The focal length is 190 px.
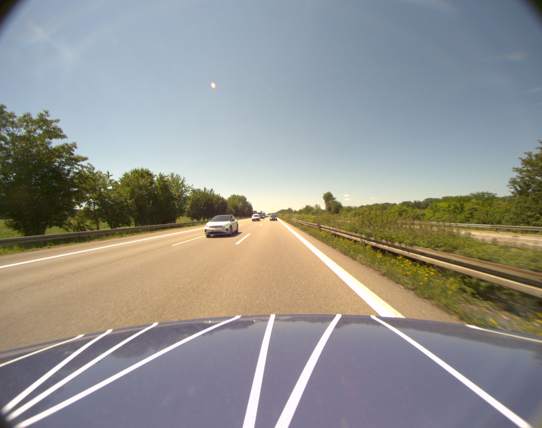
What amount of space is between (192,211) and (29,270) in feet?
141

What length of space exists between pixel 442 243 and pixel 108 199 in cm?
2728

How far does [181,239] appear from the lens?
1414 cm

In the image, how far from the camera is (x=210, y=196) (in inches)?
2113

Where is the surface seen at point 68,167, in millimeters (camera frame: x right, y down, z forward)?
(-18037, -4165, 17691)

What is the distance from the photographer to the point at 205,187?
51877mm

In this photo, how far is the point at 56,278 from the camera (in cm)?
574

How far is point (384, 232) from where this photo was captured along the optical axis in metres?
6.44

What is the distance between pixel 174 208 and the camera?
3351 centimetres

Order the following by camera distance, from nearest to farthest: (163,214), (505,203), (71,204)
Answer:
(71,204), (505,203), (163,214)

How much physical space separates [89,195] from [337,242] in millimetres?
26453

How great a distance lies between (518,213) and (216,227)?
30306mm

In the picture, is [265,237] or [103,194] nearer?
[265,237]

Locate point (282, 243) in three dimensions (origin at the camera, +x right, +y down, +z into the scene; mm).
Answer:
(674, 1630, 10770)

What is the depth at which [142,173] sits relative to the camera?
96.1 ft

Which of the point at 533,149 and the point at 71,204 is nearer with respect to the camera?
the point at 71,204

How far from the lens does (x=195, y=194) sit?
161 ft

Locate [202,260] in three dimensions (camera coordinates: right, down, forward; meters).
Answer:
(-2.55, 1.75, 7.36)

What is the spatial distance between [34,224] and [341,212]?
241ft

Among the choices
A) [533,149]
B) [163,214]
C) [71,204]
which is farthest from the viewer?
[163,214]

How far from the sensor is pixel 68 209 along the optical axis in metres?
16.4

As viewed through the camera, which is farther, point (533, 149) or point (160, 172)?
point (160, 172)

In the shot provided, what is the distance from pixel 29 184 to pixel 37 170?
1189 millimetres
